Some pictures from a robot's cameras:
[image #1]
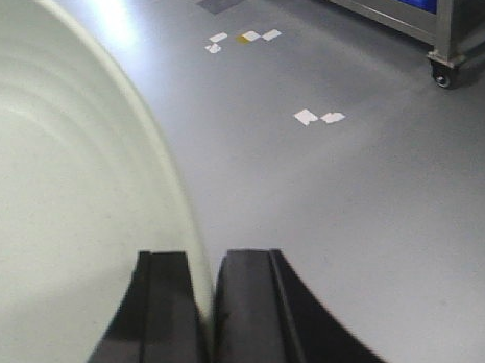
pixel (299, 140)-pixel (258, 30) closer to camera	Pixel (299, 140)
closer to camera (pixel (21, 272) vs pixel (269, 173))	Pixel (21, 272)
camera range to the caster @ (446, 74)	1.52 m
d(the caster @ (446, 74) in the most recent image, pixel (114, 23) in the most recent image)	1.50 m
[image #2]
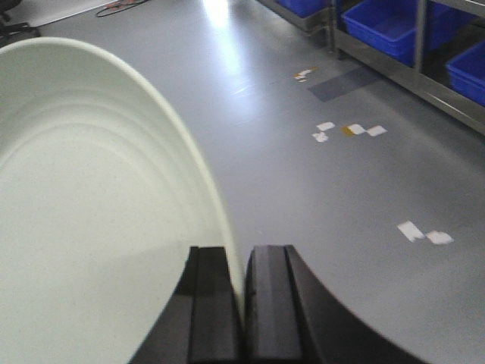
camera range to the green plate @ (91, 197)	0.20 m
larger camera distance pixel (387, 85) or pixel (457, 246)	Pixel (387, 85)
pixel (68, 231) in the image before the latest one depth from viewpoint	0.16 m
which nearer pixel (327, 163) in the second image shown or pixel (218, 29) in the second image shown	Pixel (327, 163) in the second image shown
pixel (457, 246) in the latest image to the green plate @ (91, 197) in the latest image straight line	1.18 m
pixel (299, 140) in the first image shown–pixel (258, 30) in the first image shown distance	0.68 m
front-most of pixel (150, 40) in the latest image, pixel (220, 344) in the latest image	Pixel (220, 344) in the latest image
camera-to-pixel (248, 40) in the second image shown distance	2.57 m
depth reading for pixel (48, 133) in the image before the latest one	0.16 m
